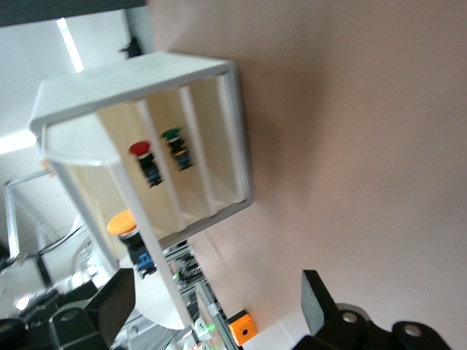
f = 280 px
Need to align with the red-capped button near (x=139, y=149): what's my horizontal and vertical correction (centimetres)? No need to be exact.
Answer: left: 15 and up: 8
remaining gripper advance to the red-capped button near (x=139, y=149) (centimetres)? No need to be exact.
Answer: 31
